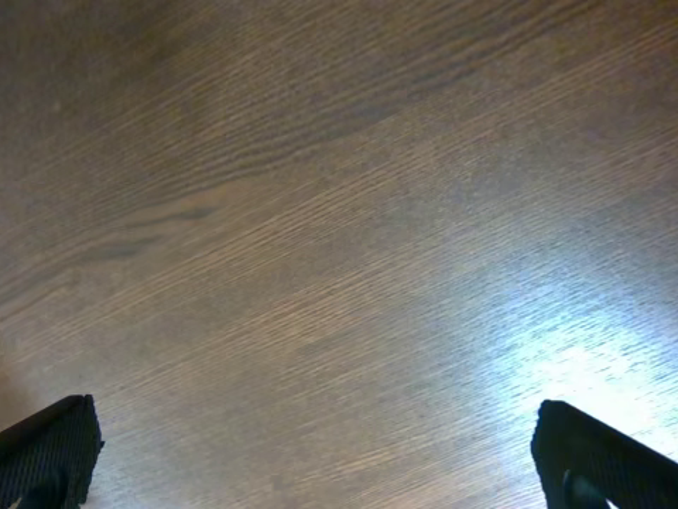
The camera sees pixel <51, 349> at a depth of 29 centimeters.
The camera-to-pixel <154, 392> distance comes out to 29 centimeters.
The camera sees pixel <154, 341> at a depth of 29 centimeters.
